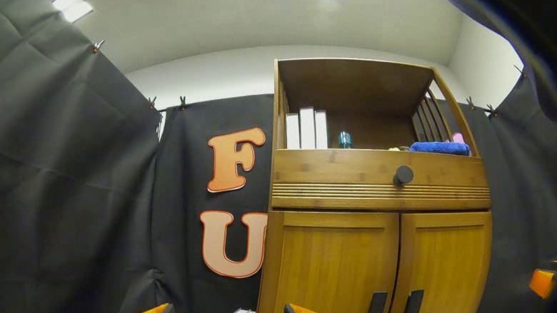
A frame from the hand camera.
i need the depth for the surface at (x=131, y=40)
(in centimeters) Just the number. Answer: 180.8
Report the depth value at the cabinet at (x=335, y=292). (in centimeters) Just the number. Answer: 37.9
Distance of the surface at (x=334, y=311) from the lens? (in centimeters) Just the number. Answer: 36.1
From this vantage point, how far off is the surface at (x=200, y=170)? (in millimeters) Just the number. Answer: 1055
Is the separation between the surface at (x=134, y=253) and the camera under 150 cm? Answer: yes
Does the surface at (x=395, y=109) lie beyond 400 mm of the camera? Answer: yes
